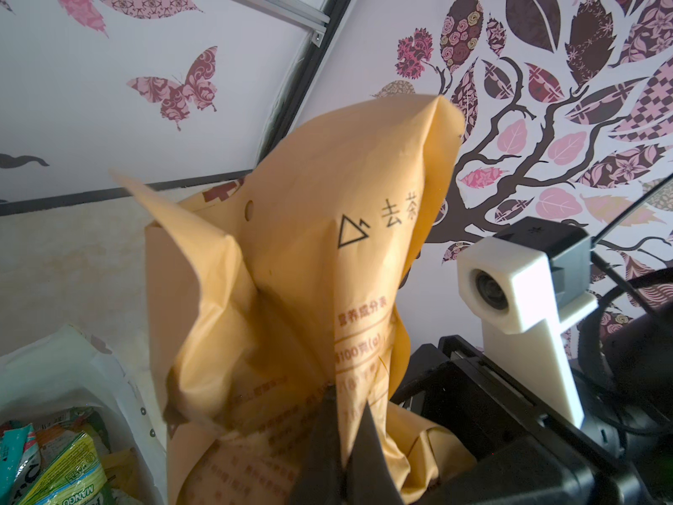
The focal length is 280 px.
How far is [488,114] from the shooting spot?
52.1 centimetres

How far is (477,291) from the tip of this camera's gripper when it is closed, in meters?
0.08

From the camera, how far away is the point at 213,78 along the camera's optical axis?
59.3 centimetres

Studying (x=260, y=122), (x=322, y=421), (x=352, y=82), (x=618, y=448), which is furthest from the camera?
(x=260, y=122)

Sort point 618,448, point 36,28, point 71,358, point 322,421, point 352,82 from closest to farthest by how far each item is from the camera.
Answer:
point 322,421
point 618,448
point 71,358
point 36,28
point 352,82

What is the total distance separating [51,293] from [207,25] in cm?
49.5

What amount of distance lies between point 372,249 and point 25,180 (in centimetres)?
70.2

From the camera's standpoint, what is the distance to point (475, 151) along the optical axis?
0.55m

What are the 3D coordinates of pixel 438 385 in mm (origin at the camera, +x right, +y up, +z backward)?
(59, -72, -166)

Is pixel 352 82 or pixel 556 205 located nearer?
pixel 556 205

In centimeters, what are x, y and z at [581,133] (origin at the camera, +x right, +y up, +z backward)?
(40.7, 18.4, -45.3)

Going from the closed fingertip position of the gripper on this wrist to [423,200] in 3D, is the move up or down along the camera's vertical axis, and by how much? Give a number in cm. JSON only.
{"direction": "up", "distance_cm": 6.4}

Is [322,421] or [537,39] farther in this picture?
[537,39]

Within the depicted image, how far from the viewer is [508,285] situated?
4.31 inches

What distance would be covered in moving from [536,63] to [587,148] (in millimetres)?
160

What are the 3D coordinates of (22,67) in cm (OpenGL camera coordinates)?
(-44.1, 24.2, -39.1)

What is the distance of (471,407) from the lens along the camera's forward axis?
0.15 meters

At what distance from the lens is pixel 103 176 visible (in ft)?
1.92

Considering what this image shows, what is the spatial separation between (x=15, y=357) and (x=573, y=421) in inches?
13.74

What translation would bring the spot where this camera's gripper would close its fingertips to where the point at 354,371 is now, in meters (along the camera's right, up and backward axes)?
(0.004, 0.017, 0.020)

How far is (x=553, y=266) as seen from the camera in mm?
106

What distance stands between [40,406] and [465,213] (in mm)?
704

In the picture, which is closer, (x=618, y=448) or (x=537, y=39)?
(x=618, y=448)

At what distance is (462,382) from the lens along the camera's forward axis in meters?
0.16

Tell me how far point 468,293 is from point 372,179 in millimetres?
90

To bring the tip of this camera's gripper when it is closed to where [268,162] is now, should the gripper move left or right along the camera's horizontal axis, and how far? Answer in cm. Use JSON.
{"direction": "left", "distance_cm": 2.8}

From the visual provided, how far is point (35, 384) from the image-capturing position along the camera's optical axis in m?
0.26
